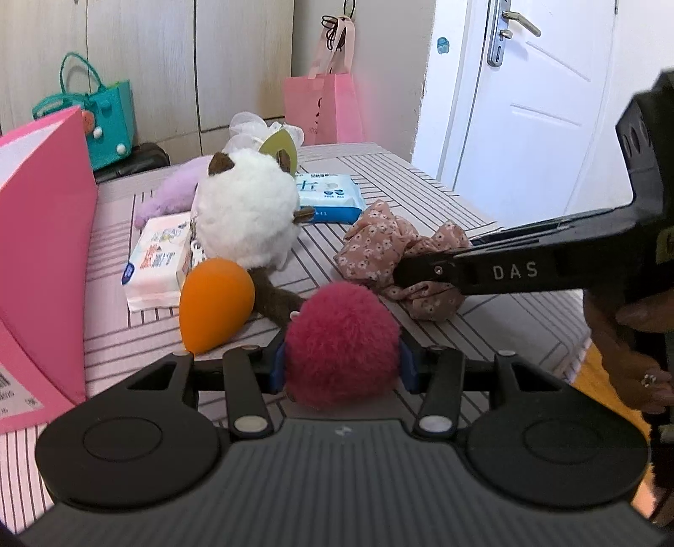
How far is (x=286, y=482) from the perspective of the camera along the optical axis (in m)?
0.042

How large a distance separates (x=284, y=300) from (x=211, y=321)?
0.152 feet

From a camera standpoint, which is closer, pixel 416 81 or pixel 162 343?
pixel 162 343

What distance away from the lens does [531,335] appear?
18.4 centimetres

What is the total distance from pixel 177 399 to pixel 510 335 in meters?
0.195

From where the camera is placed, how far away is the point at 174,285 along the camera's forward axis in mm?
173

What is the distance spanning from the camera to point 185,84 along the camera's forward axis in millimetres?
800

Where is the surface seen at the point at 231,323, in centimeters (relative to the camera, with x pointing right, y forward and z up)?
(-5.8, 15.7, -3.4)

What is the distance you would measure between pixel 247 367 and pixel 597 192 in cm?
146.7

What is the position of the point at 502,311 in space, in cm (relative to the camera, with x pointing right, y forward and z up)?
(11.5, 20.2, -3.7)

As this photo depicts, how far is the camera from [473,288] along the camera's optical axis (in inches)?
4.97

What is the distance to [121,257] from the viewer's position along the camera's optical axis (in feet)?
0.687

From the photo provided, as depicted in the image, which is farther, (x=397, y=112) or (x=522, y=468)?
(x=397, y=112)

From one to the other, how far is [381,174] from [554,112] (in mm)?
795

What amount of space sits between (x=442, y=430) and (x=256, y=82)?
1.143m

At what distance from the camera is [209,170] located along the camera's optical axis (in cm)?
18.5

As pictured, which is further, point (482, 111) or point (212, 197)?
point (482, 111)

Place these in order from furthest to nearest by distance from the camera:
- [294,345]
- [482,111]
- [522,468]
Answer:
[482,111]
[294,345]
[522,468]

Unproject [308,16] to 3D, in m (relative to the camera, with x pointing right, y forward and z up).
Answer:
(-0.106, 0.815, 0.812)

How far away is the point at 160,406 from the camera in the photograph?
2.26 inches

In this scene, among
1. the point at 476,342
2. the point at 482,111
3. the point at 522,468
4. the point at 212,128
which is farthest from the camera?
the point at 212,128

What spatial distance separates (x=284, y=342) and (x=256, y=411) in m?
0.068

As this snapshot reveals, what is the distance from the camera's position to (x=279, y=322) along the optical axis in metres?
0.177
